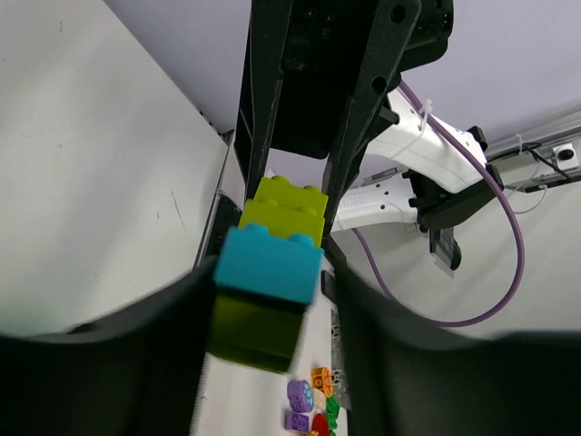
width of the light blue lego at 260,263 (cm):
1.9
max dimension of the light blue lego at 260,263 (cm):
3.2
sensor-to-light blue lego at 260,263 distance (cm):
11.3
